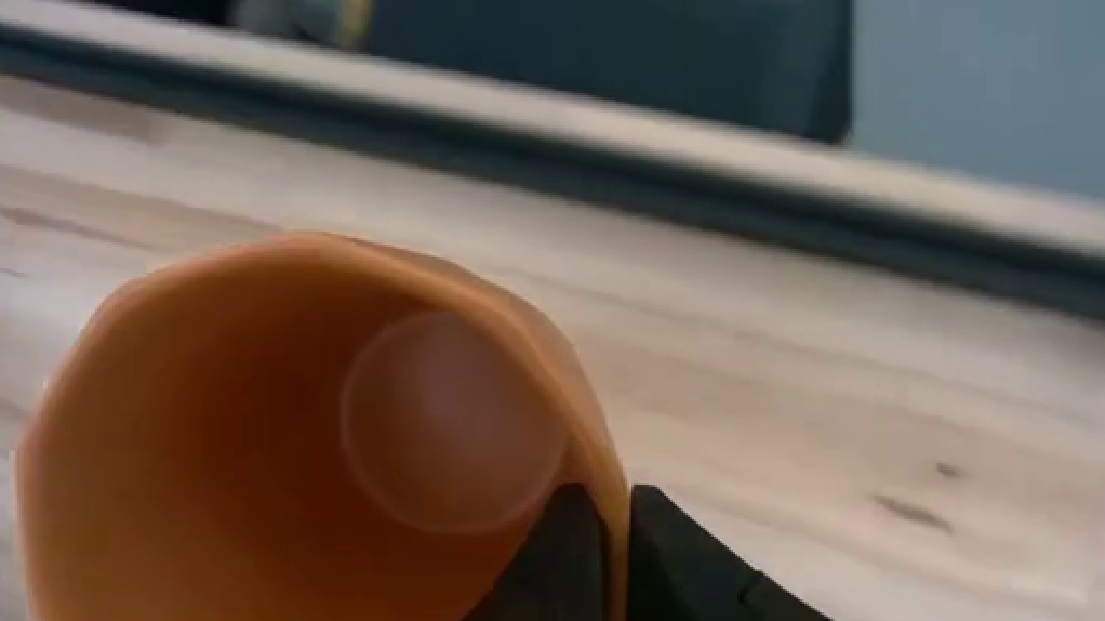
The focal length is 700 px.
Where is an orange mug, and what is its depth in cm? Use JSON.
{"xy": [314, 425], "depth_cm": 15.8}
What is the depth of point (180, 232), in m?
0.343
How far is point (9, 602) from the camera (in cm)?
35.0
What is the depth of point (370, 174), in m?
0.322
